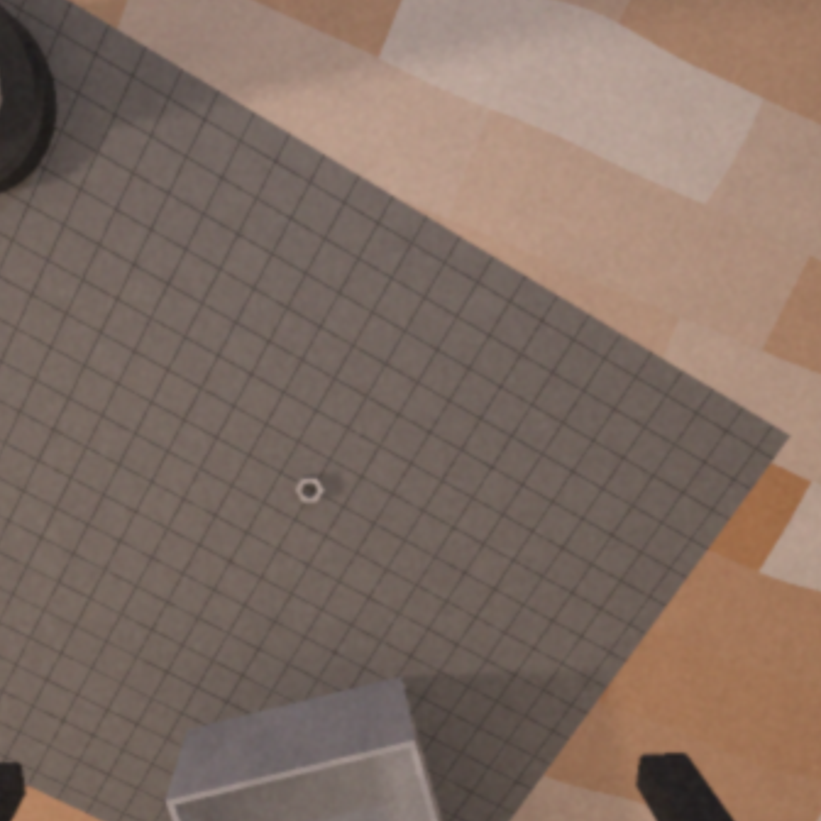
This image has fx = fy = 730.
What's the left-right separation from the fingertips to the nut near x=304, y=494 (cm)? left by 1.0 cm
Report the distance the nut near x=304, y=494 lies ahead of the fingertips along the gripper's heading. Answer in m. 0.262 m
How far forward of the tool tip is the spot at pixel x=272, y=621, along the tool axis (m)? 0.262 m
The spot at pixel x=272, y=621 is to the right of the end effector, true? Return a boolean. false
